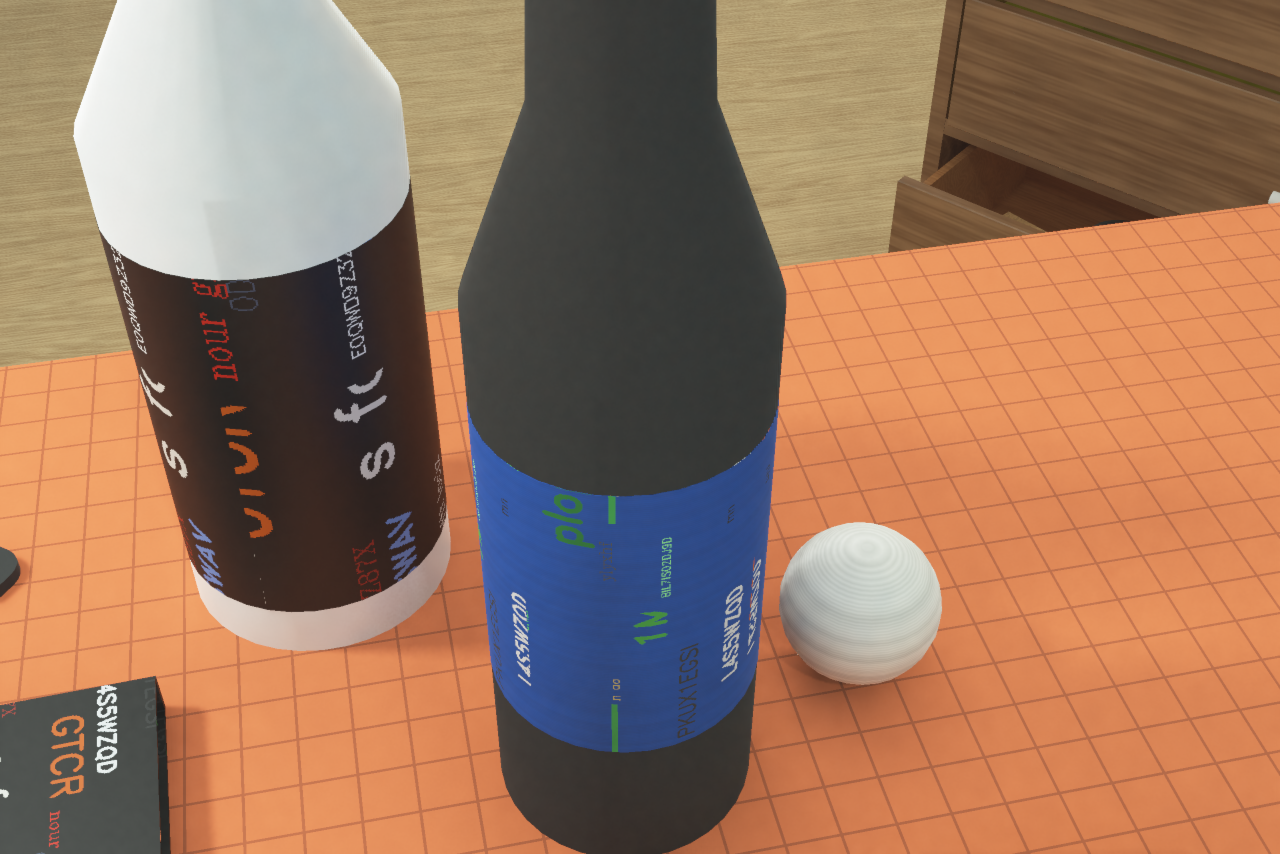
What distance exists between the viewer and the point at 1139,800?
36.6 cm

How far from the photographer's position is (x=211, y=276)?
0.32 metres

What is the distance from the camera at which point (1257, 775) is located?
0.37 metres

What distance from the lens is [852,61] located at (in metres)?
2.17

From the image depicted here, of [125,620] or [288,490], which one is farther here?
[125,620]

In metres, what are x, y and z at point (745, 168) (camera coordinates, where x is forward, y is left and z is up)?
(1.966, -0.133, 0.326)

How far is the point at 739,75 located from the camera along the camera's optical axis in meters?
2.14

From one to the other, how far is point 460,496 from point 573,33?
22.5 centimetres

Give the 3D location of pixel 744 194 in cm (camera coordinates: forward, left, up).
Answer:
(26.5, -1.8, 4.0)

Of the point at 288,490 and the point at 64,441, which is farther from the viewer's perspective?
the point at 64,441

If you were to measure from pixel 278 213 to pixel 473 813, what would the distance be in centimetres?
14.6

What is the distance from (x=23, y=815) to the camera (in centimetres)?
34.7

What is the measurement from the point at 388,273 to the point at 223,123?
53 mm

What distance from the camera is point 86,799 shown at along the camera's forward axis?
35.1cm

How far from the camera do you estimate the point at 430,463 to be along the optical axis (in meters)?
0.39

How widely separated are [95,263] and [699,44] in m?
1.70

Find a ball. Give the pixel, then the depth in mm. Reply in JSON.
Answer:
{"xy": [860, 603], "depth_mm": 366}
